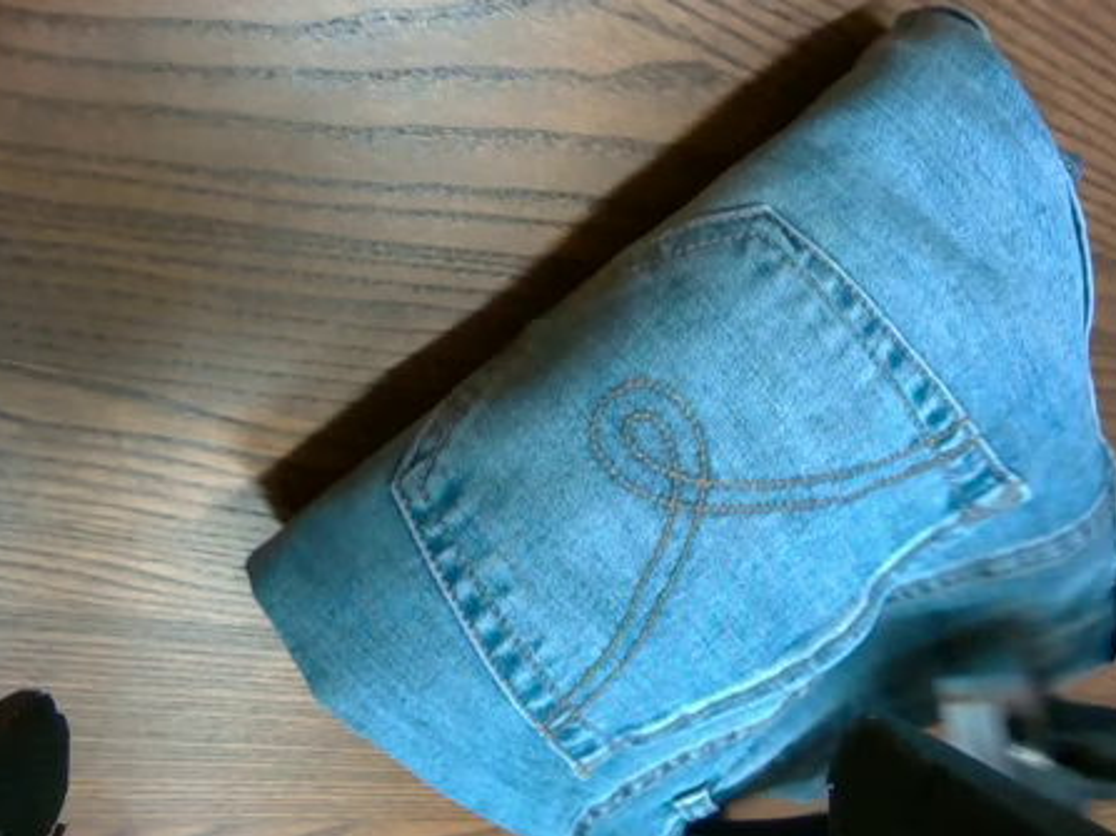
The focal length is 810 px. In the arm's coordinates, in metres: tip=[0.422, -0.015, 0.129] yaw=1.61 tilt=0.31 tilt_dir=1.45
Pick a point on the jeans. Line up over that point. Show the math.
Jeans: at (755, 502)
Where the gripper would land: (291, 336)
Offset right in the image ~ 0.102 m
Offset up in the image ~ -0.031 m
Image right, in the arm's axes = (cos(yaw), sin(yaw)) = (cos(1.61), sin(1.61)) = (-0.039, 0.999)
Image up, in the arm's axes = (-sin(yaw), cos(yaw)) = (-0.999, -0.039)
Move = offset right * image right + offset up * image up = 0.102 * (-0.039, 0.999) + (-0.031) * (-0.999, -0.039) = (0.027, 0.103) m
Target = tip + move = (0.422, -0.015) + (0.027, 0.103) = (0.449, 0.088) m
Distance to move = sqrt(0.027**2 + 0.103**2) = 0.106 m
Lined up to begin with (within 0.02 m)? 0.106 >= 0.02, so no
